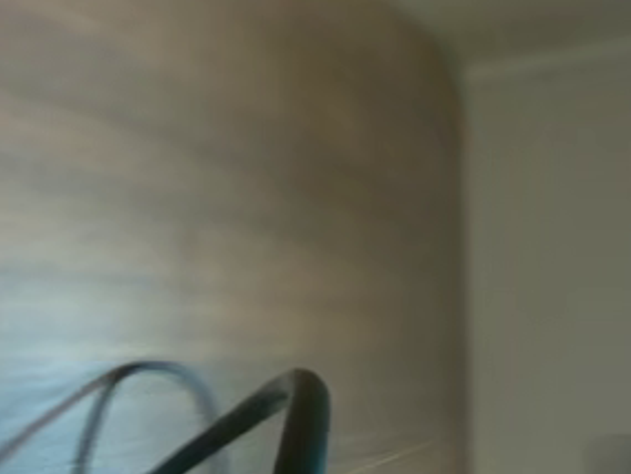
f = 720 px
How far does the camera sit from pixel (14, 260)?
About 38.6 cm.
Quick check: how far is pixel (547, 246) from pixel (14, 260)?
About 71.8 cm.
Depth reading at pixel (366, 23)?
About 77.4 cm.
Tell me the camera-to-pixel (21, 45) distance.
About 40.1 cm.
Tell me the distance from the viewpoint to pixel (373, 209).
About 75.7 cm.
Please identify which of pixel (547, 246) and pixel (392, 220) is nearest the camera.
Pixel (392, 220).
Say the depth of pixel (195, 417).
About 50.2 cm.
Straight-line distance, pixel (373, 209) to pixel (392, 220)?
About 4.9 cm.
